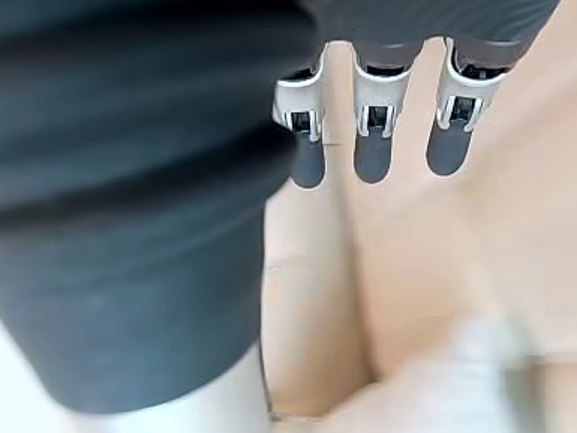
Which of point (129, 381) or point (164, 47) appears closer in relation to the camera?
point (164, 47)

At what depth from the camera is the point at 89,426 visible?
7.4 cm

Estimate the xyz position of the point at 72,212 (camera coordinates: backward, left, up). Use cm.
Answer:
(-5.3, 2.4, 0.0)

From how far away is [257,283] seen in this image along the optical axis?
0.073 m

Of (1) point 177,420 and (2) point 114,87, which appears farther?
(1) point 177,420

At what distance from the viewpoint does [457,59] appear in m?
0.124

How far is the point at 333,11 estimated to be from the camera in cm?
7.0

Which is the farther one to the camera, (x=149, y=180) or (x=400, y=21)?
(x=400, y=21)

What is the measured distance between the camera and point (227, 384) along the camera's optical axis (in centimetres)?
7.3

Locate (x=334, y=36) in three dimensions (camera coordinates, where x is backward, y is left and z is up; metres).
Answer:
(-0.079, -0.008, 0.032)

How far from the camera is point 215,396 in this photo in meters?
0.072

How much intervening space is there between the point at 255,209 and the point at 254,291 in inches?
0.59

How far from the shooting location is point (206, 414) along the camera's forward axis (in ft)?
0.238

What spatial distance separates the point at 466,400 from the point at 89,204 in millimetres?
426

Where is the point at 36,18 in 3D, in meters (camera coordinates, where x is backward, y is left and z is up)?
(-0.044, 0.022, 0.018)

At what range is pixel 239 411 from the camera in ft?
0.249

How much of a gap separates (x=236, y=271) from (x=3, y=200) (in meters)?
0.028

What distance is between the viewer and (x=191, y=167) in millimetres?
55

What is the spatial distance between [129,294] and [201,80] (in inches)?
1.11
